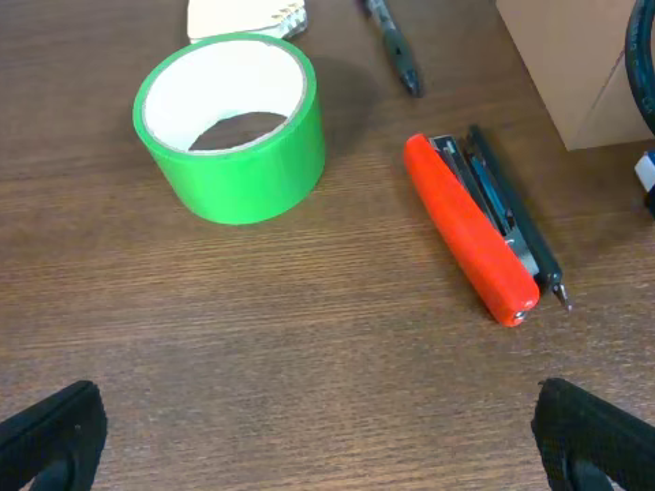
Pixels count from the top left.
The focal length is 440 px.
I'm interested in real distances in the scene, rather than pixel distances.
- Checking: how far is the spot at pixel [66, 25] from the spot at pixel [363, 463]?
- Around 14.7 inches, point to point.
- Checking: how far is the spot at pixel [528, 130] from the spot at pixel [264, 322]?
- Around 7.0 inches, point to point.
- Checking: how far is the spot at pixel [161, 224] from the spot at pixel [234, 373]?
- Around 3.7 inches, point to point.
- How much more remote from the camera is the spot at pixel [403, 154] than the spot at pixel [363, 463]?
- The spot at pixel [403, 154] is farther by 2.3 inches.
- From the camera, how far is the spot at pixel [66, 25]?
- That's 13.3 inches.
- Is the spot at pixel [234, 373] nearer the camera than the spot at pixel [528, 130] is?
- Yes.
- How far does the camera sit from the spot at pixel [264, 322]?
- About 8.0 inches.
- Camera-to-spot at pixel [161, 224] range?
- 9.3 inches, roughly.
